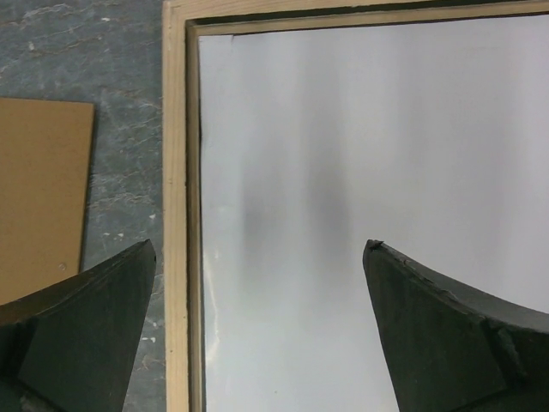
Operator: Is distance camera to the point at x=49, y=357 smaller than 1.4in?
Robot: no
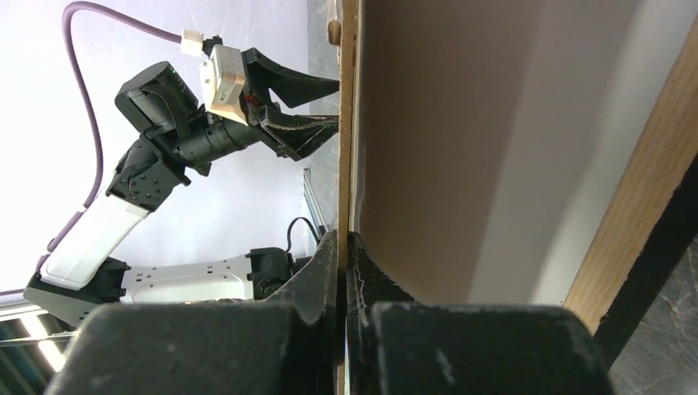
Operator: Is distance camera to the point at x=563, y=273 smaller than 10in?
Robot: yes
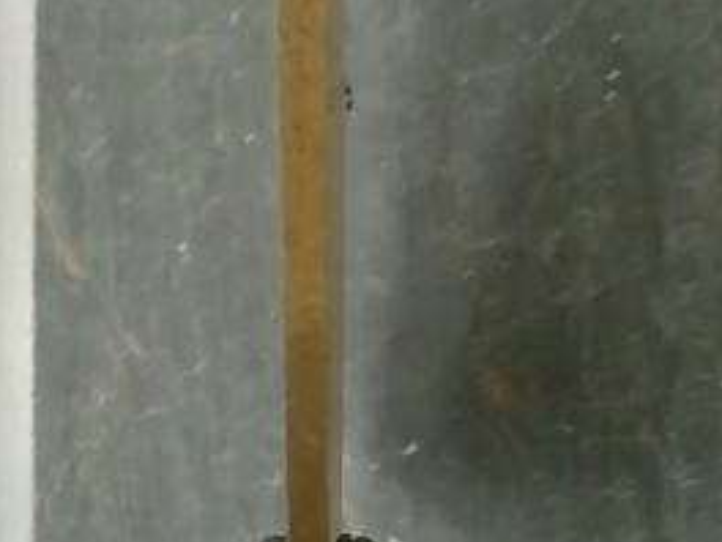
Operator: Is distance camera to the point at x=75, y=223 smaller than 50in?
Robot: yes
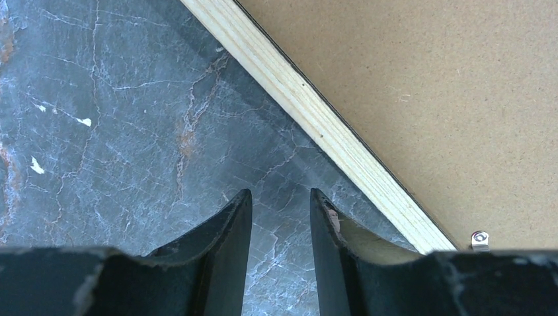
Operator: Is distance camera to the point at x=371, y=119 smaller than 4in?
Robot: no
